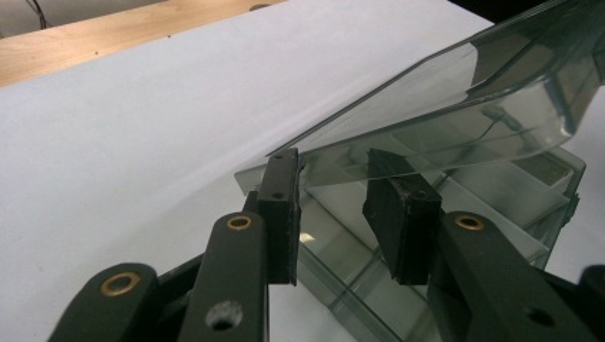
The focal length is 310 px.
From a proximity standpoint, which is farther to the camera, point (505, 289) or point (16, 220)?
point (16, 220)

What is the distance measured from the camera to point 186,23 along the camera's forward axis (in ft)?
1.175

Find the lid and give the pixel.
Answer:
(457, 107)

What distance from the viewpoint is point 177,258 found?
17.1cm

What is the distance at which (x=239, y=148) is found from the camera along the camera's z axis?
226 mm

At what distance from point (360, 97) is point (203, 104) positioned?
13.8 centimetres

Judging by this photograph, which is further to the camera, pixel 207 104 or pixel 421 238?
pixel 207 104

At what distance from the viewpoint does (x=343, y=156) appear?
9.5 centimetres

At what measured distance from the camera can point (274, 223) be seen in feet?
0.257

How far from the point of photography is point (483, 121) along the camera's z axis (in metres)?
0.066

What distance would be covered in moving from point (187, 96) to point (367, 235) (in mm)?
178

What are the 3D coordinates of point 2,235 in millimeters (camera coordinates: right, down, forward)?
(-160, 34, 164)

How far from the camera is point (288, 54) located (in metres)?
0.310

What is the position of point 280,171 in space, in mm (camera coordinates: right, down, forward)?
(-7, 0, 94)

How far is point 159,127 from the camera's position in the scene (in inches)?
8.91

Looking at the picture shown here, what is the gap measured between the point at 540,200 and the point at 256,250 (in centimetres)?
20.8

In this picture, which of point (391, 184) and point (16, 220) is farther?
point (16, 220)
